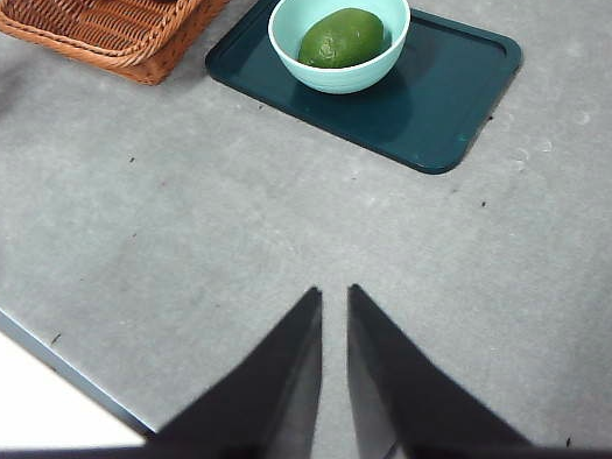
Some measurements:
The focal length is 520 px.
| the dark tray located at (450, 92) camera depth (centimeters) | 46 |
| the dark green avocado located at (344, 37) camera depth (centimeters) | 44 |
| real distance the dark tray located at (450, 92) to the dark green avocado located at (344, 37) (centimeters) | 10 |
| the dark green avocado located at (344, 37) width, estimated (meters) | 0.07 |
